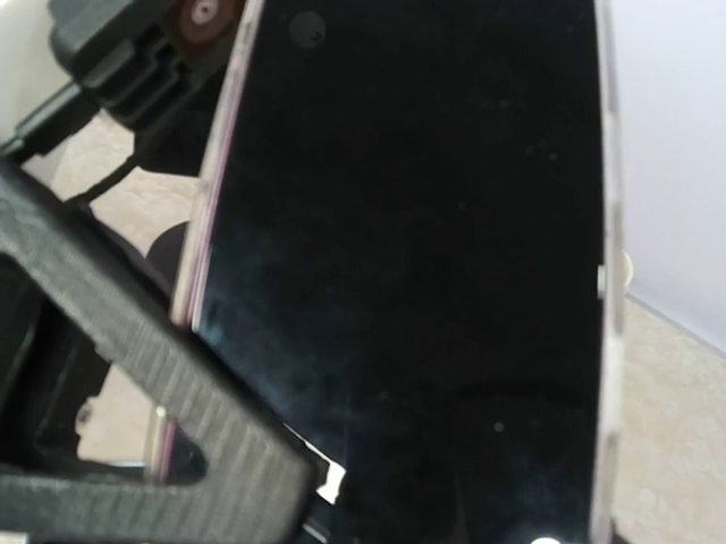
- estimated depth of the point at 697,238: 49.6 cm
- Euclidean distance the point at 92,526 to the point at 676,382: 49.9 cm
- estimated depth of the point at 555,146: 9.4 cm
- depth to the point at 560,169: 9.2 cm
